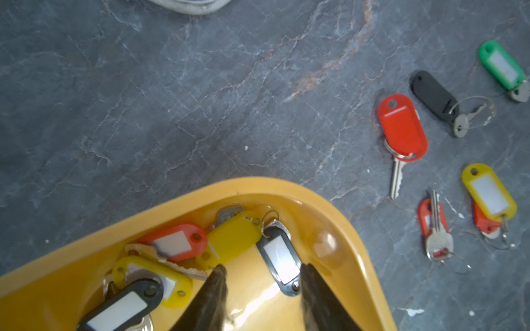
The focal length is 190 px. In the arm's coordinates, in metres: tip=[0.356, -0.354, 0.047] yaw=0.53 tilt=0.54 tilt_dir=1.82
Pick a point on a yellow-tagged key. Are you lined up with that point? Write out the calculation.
Yellow-tagged key: at (238, 233)
Where the gripper would land: (255, 247)
Offset right in the image ≈ -0.012 m
Offset up in the image ≈ 0.009 m
Image right, in the arm's axes = (cos(yaw), sin(yaw)) = (cos(0.53), sin(0.53)) = (0.863, 0.506)
Image up, in the arm's axes = (-sin(yaw), cos(yaw)) = (-0.506, 0.863)
Move = offset right × image right + offset up × image up = -0.012 × (0.863, 0.506) + 0.009 × (-0.506, 0.863) = (-0.015, 0.002) m
Goal = tip + move = (0.356, -0.354) + (-0.015, 0.002) = (0.341, -0.352) m
Length of the move = √((-0.015)² + 0.002²) = 0.015 m
Lined up (within 0.02 m)? 0.015 < 0.02, so yes
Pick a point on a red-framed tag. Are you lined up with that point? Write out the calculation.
Red-framed tag: at (398, 119)
Where the gripper would land: (255, 247)
Offset right in the image ≈ 0.107 m
Offset up in the image ≈ 0.086 m
Image right, in the arm's axes = (cos(yaw), sin(yaw)) = (cos(0.53), sin(0.53)) = (0.863, 0.506)
Image up, in the arm's axes = (-sin(yaw), cos(yaw)) = (-0.506, 0.863)
Move = offset right × image right + offset up × image up = 0.107 × (0.863, 0.506) + 0.086 × (-0.506, 0.863) = (0.049, 0.128) m
Goal = tip + move = (0.356, -0.354) + (0.049, 0.128) = (0.405, -0.226) m
Length of the move = √(0.049² + 0.128²) = 0.137 m
Lined up (within 0.02 m)? 0.137 ≥ 0.02, so no
